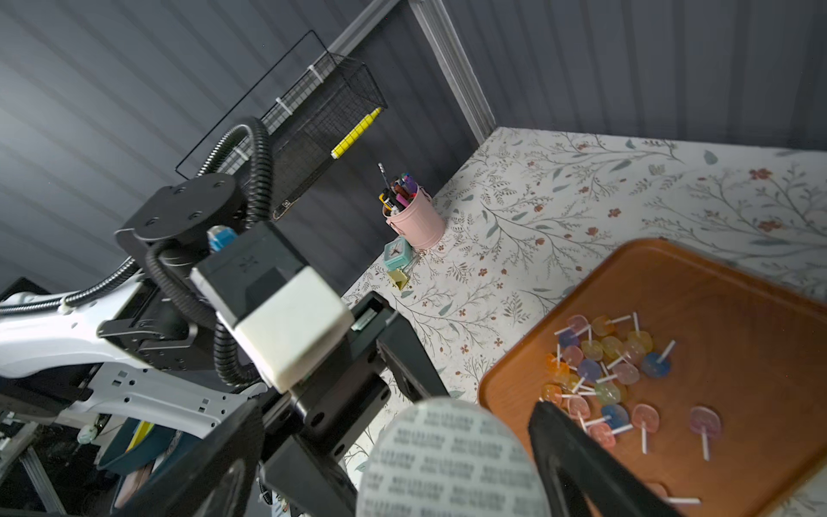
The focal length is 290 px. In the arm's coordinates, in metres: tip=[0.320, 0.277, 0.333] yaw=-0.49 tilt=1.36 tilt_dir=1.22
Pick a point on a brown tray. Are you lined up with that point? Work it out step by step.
Brown tray: pixel (722, 352)
Going straight down, the gripper lands at: (402, 419)
Gap right in the image ≈ 0.175 m
Gap up in the image ≈ 0.116 m
Image right, in the arm's axes = (cos(yaw), sin(yaw)) = (cos(-0.49), sin(-0.49)) = (0.882, -0.471)
Image up, in the arm's axes = (-sin(yaw), cos(yaw)) = (0.471, 0.882)
Move = gap right * image right + gap up * image up = 0.175 * (0.882, -0.471) + 0.116 * (0.471, 0.882) = (0.209, 0.020) m
Goal = tip + move = (0.320, 0.277) + (0.209, 0.020) = (0.529, 0.297) m
Distance to move = sqrt(0.209^2 + 0.020^2) = 0.210 m
Lined up (within 0.02 m)? 0.210 >= 0.02, so no
